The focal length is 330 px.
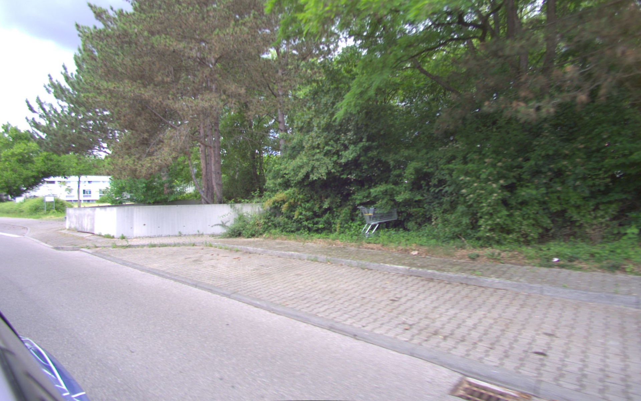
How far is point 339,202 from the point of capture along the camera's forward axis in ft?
34.4

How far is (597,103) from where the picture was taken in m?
6.53

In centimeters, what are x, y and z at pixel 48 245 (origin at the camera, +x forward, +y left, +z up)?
(1211, 972, -162)

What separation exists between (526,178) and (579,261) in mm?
2043

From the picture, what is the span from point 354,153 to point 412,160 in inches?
60.6

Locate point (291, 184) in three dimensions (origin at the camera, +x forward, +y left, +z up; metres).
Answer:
(11.85, 0.86, 0.51)

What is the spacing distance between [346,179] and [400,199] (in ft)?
8.09

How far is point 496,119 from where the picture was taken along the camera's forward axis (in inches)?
351

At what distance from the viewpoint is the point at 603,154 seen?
6.90 meters

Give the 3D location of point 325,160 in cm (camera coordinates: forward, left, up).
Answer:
(965, -28, 110)

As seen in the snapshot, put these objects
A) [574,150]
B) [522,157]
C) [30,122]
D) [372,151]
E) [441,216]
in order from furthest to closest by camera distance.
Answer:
[30,122]
[372,151]
[441,216]
[522,157]
[574,150]

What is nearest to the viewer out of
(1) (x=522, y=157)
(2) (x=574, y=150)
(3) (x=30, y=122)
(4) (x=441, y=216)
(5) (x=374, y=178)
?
(2) (x=574, y=150)

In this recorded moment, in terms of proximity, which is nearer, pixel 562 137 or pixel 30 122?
pixel 562 137

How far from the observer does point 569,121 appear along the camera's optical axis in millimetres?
7089

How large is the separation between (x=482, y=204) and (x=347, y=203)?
461cm

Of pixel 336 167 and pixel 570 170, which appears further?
pixel 336 167

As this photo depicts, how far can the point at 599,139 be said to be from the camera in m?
6.28

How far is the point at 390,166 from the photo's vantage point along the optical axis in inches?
426

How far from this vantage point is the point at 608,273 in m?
5.19

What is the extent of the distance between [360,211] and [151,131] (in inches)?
305

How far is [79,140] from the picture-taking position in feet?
72.9

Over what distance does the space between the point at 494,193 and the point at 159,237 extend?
10.8 meters

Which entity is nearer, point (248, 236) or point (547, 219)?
point (547, 219)
